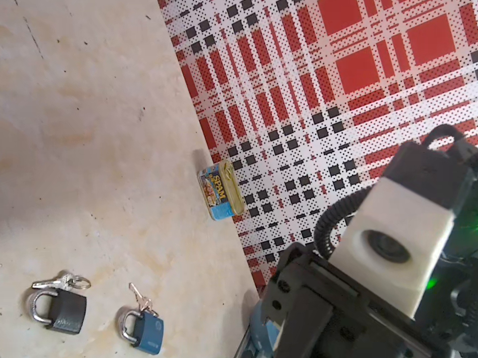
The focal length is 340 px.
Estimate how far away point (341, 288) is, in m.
0.183
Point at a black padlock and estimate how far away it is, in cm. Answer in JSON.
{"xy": [64, 317], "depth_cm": 29.6}
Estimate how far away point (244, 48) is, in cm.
72.0
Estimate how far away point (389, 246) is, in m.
0.135
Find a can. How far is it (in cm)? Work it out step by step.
Position in the image: (218, 179)
Endpoints: (212, 165), (230, 216)
Span in the image = sqrt((230 - 212)**2 + (216 - 165)**2) = 54 px
Real span ~ 9.5 cm
Depth = focal length * real span / span in the image = 340 * 9.5 / 54 = 59.8 cm
